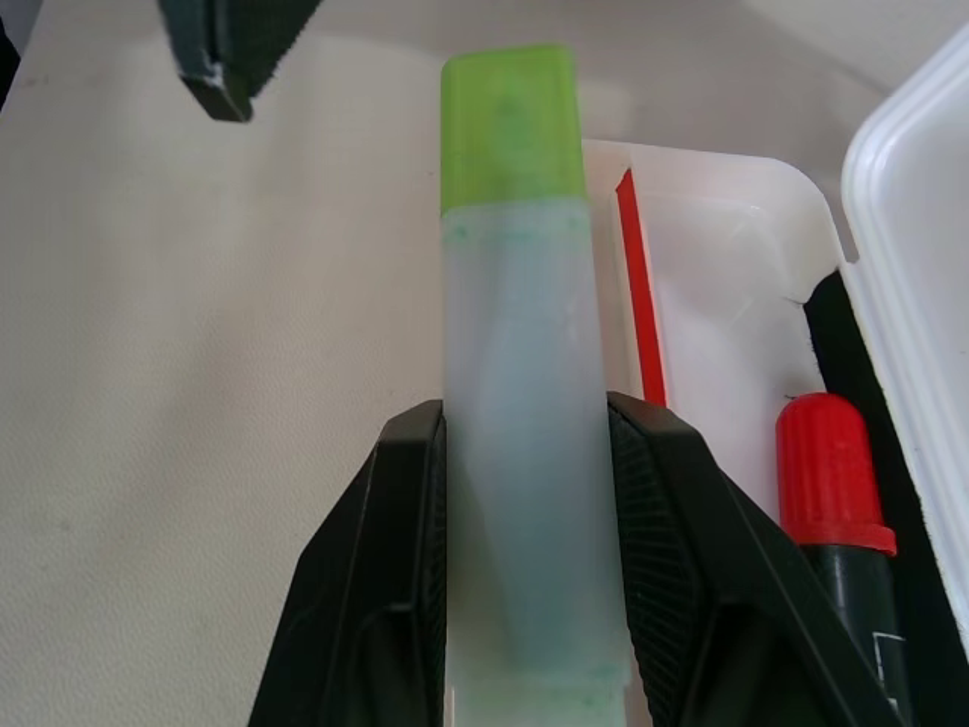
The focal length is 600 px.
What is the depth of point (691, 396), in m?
0.15
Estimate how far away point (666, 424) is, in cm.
7.7
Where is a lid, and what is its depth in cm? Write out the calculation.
Location: (509, 106)
Opposite edges: (440, 134), (579, 119)
Apparent size = √((579 - 440)² + (134 - 119)²) = 140 px
Actual size ≈ 2.3 cm
Depth = focal length × actual size / apparent size = 600 × 2.3 / 140 = 9.9 cm
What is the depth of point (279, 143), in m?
0.17
